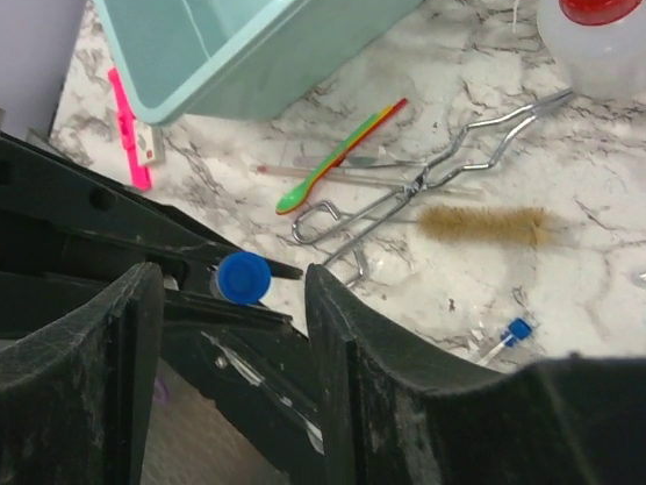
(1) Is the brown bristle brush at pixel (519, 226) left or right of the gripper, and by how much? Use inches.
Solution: Close to 7.5 inches to the right.
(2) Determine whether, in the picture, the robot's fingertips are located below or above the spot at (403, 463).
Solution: The robot's fingertips appear above the spot at (403, 463) in the picture.
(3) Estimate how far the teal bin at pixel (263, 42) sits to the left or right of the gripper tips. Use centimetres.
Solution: I'd say 1.4 centimetres to the right.
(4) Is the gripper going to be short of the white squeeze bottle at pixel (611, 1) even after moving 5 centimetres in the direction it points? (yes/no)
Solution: Yes.
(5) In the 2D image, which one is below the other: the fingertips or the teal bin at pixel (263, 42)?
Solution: The fingertips appear below the teal bin at pixel (263, 42) in the 2D image.
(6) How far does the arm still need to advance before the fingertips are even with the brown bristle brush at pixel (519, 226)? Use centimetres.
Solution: Approx. 13.0 centimetres.
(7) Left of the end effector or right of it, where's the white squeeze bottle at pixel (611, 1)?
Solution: Right, as far as I can tell.
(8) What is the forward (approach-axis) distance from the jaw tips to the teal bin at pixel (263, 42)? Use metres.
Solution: Estimated 0.202 metres.
